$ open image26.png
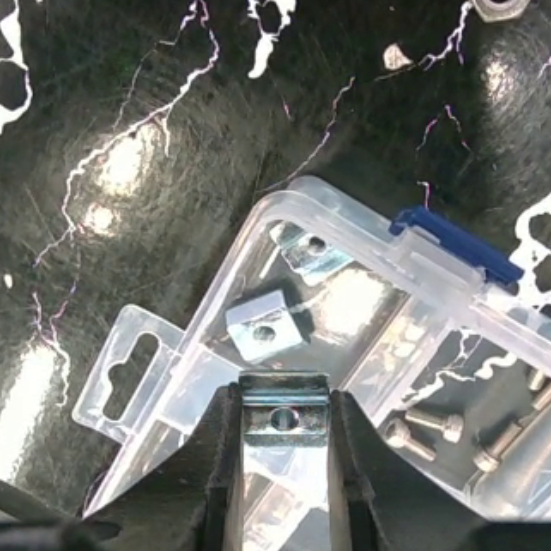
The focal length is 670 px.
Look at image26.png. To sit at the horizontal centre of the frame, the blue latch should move left.
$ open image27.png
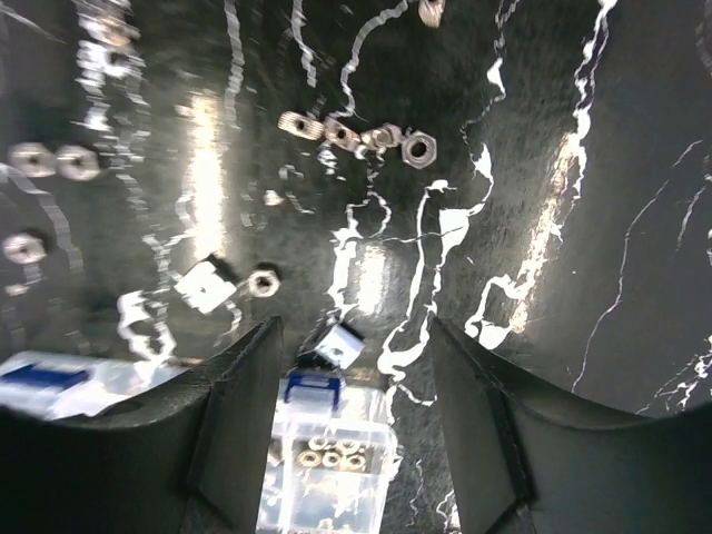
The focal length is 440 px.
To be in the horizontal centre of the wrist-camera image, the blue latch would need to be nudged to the right.
